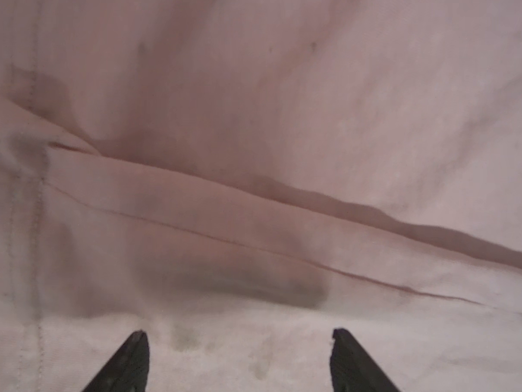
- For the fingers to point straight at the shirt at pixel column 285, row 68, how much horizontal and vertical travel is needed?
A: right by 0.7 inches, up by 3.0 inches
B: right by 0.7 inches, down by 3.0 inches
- A: right by 0.7 inches, up by 3.0 inches
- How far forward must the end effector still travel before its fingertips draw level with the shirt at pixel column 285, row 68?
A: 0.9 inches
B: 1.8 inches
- B: 1.8 inches
